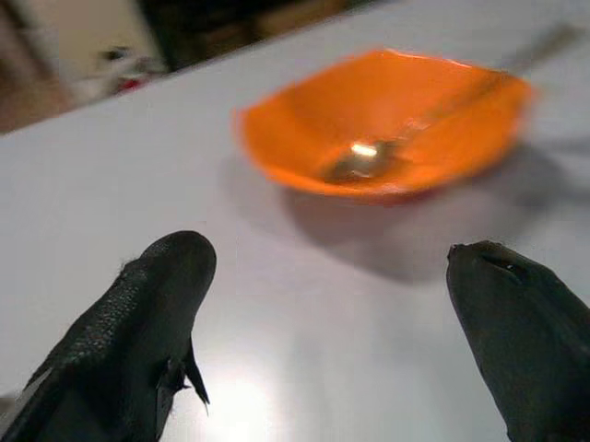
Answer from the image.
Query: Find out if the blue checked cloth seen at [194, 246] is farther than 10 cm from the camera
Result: I can't spot any blue checked cloth.
